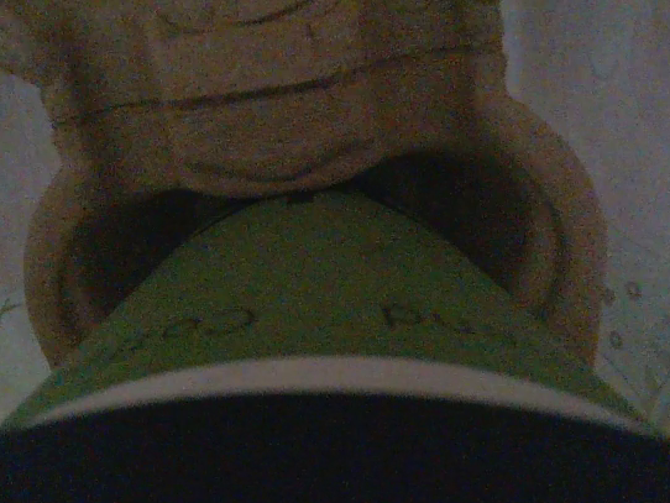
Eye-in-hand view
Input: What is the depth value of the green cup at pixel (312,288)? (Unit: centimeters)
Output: 6.0
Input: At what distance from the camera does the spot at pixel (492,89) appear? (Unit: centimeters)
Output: 8.4
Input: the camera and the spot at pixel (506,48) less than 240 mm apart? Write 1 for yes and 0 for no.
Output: 1
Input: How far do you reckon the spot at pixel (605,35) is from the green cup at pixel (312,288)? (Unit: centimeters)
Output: 8.9
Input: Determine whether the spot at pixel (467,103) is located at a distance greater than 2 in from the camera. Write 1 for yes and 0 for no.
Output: 1
